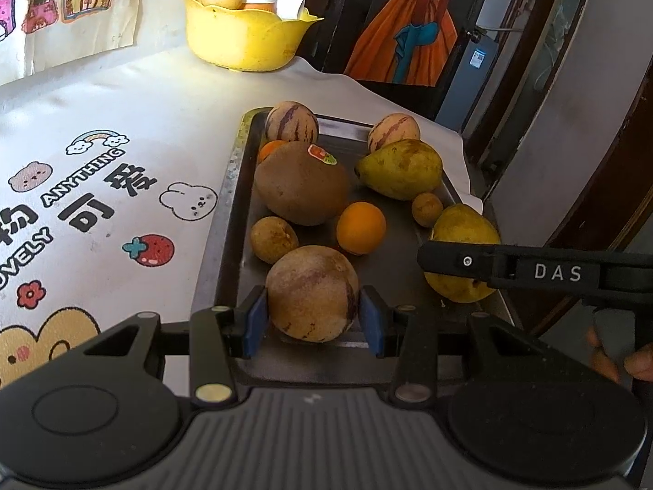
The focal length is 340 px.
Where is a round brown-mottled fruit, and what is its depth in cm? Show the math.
Pixel: (313, 282)
Edge pixels: (312, 245), (312, 341)
Apparent size = 341 - 245 = 96 px
Real size ≈ 4.2 cm
Depth = focal length * real size / apparent size = 340 * 4.2 / 96 = 14.9 cm
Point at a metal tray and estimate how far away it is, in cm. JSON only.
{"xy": [232, 269], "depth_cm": 18.4}
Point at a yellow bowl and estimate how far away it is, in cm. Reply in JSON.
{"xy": [235, 40], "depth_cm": 39.2}
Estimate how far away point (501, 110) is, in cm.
201.0
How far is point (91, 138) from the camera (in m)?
0.244
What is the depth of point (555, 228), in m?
0.934
